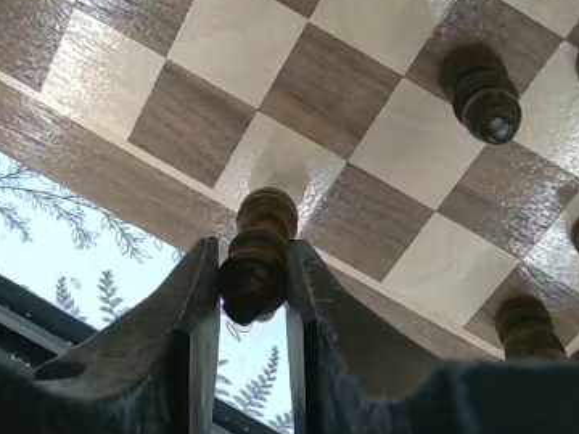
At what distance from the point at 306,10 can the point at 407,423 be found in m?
0.143

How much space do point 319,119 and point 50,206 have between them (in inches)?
4.47

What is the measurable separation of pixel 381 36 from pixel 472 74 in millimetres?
29

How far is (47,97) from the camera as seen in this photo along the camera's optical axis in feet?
0.619

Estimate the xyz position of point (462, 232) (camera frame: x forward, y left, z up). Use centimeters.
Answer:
(19.4, -5.2, -0.4)

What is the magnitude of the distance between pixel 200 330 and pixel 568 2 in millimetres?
128

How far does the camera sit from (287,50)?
6.90 inches

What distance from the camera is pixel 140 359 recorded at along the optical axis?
0.080 m

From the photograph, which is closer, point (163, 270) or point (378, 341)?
point (378, 341)

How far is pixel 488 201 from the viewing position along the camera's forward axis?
0.189m

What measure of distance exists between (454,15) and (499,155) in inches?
1.67

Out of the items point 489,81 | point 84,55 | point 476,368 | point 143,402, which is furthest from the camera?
point 84,55

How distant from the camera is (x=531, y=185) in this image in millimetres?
185

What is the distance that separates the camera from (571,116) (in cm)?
17.5

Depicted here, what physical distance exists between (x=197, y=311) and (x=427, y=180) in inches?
4.16

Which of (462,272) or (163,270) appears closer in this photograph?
(462,272)

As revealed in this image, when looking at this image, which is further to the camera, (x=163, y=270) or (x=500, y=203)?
(x=163, y=270)

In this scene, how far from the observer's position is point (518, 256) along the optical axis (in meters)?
0.196

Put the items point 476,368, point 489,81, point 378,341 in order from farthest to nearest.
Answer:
point 489,81, point 378,341, point 476,368

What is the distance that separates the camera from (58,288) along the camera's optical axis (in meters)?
0.249

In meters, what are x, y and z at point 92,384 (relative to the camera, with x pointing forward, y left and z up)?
(0.068, 0.021, -0.018)

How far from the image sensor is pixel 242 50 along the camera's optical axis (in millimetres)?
176

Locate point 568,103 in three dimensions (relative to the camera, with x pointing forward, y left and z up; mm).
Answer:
(174, -76, 31)
